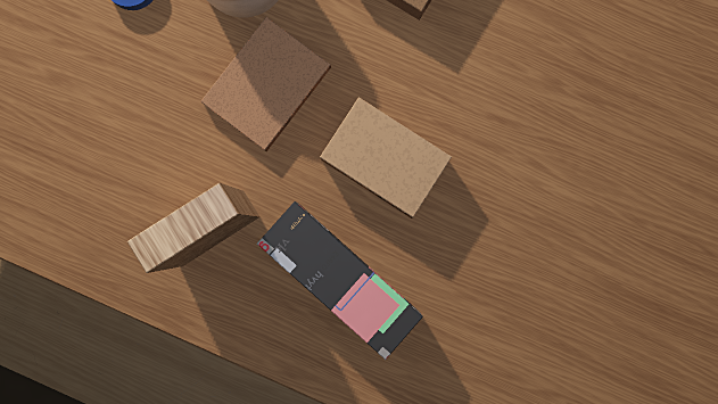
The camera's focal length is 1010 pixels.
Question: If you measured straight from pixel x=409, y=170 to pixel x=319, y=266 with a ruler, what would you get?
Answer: About 12.3cm.

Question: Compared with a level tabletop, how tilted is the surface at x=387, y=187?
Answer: About 0 degrees.

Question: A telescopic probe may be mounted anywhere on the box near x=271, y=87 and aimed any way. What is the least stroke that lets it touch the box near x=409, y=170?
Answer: About 4.3cm.

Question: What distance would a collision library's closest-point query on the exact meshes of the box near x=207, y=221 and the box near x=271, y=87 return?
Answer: About 4.4cm.

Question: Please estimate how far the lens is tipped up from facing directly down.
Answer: About 2 degrees.

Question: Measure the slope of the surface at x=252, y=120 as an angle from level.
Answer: About 0 degrees.

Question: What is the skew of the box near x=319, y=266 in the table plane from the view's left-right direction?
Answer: About 42 degrees.

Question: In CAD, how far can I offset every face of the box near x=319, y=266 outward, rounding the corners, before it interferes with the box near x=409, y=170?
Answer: About 4.7cm.

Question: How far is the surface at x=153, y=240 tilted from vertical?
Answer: About 90 degrees.

